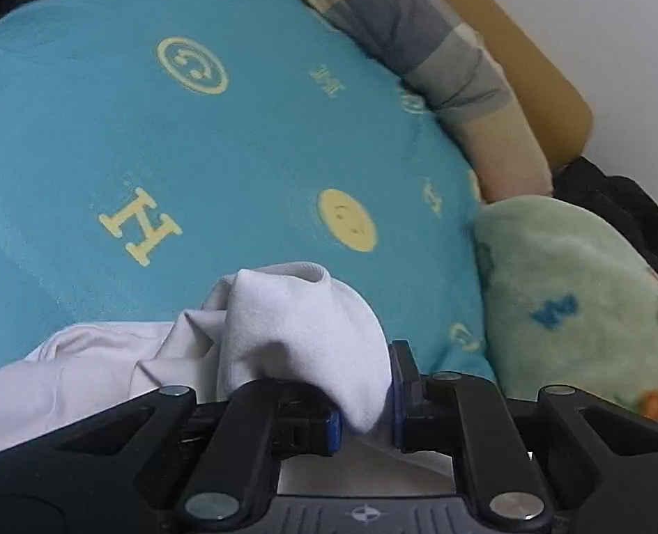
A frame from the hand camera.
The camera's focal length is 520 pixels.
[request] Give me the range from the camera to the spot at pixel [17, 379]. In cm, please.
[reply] The camera is 19.8 centimeters from the spot at pixel [17, 379].
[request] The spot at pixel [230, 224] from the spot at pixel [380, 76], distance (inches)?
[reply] approx 18.8 inches
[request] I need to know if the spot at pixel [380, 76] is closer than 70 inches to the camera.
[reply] yes
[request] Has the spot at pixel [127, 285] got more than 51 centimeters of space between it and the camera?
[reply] no
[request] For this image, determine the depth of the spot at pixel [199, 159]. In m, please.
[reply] Approximately 0.391 meters.
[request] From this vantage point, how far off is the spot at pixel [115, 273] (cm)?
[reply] The spot at pixel [115, 273] sits about 29.3 centimeters away.
